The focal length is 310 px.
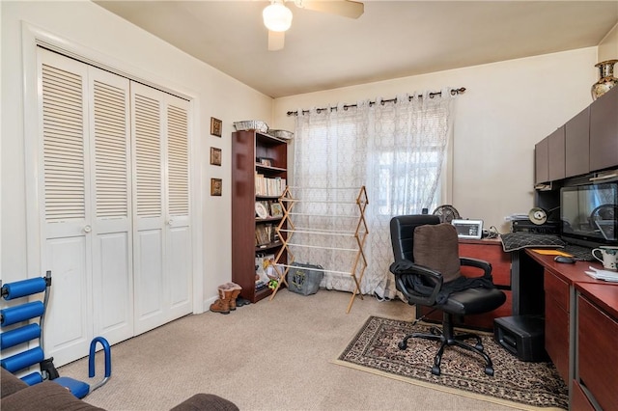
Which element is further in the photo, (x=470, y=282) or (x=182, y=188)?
(x=182, y=188)

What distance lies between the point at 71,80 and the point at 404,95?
3006 mm

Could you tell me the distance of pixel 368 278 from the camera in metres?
3.63

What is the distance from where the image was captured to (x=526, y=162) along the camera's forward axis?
119 inches

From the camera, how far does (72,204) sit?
84.1 inches

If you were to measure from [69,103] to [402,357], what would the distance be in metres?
2.93

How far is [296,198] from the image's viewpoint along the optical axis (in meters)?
4.07

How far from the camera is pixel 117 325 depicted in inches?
95.0

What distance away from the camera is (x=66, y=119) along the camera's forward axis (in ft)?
6.86

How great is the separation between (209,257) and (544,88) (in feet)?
12.2

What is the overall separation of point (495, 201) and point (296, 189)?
2.27 meters

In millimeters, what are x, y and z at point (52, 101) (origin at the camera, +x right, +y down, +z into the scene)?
(-1683, -682, 2018)

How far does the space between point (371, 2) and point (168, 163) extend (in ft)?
6.95

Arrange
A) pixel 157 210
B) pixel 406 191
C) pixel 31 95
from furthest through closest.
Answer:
1. pixel 406 191
2. pixel 157 210
3. pixel 31 95

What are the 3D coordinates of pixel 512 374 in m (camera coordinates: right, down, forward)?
(1.31, 1.09, 1.98)

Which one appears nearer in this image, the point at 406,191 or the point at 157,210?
the point at 157,210

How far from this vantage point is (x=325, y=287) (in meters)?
3.91

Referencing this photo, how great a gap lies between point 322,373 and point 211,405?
58.9 inches

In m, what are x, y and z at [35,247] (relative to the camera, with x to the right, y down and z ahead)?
(-1.70, 0.26, 1.90)

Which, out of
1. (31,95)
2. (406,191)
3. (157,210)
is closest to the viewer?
(31,95)

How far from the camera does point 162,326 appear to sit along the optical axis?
9.08ft

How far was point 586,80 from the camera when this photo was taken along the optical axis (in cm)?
281

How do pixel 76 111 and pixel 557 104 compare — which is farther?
pixel 557 104
